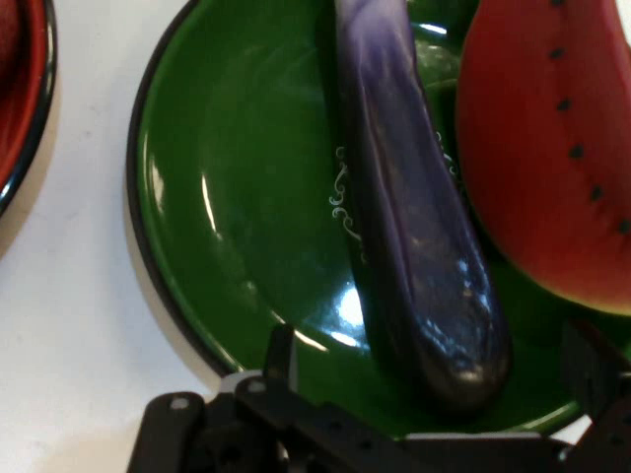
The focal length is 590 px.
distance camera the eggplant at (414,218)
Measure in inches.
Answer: 8.9 inches.
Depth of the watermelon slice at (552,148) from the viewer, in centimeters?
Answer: 21.4 centimeters.
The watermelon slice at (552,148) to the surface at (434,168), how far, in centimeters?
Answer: 4.3 centimeters.
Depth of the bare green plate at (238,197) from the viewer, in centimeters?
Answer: 25.2 centimeters.
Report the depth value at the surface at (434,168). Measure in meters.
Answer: 0.232 meters.
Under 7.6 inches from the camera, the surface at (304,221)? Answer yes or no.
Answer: No.
